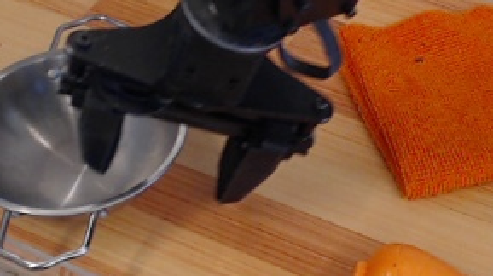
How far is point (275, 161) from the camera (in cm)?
40.8
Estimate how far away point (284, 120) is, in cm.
40.5
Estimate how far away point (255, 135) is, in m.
0.405
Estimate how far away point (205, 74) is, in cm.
37.0
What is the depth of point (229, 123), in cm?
40.6
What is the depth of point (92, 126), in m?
0.396
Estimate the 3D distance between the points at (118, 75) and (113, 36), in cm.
1.5
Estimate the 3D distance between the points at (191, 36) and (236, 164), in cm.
8.1
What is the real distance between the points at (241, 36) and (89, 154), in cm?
10.4
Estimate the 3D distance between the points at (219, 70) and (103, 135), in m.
0.063
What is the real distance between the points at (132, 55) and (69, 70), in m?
0.027
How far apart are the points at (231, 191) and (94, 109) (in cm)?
7.3
